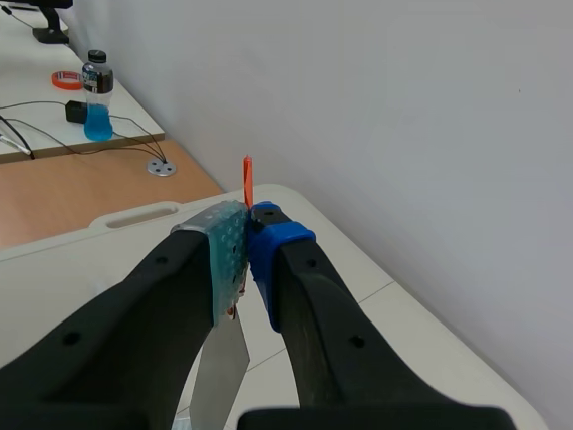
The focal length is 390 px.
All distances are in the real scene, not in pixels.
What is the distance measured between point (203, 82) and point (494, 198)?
0.71 metres

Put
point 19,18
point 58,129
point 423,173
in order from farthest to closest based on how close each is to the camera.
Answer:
point 19,18 > point 58,129 > point 423,173

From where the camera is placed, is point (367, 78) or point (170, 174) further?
point (170, 174)

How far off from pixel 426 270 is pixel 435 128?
23.3cm

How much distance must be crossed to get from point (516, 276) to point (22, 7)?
185.3 centimetres

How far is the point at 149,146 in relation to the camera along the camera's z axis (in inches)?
42.47

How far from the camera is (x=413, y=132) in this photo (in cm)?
59.8

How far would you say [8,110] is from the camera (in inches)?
39.49

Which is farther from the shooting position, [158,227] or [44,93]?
[44,93]

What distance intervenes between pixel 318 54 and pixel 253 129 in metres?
0.24

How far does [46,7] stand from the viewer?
46.60 inches

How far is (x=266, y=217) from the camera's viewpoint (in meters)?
0.12

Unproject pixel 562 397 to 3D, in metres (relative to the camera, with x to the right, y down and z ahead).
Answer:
(0.383, 0.253, 0.542)

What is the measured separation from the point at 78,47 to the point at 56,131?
618 mm

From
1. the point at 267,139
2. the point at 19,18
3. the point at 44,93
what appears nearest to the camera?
the point at 267,139

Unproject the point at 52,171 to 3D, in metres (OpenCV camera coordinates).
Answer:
(-0.542, -0.101, 0.900)

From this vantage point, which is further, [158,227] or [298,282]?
[158,227]

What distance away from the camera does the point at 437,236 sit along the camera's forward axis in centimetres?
62.1

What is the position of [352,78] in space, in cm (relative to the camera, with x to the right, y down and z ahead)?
(11.0, -22.6, 64.8)

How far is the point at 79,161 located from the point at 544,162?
3.122ft

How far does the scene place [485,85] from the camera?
508 mm

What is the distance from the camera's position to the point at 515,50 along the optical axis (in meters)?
0.47

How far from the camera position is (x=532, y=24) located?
1.482ft
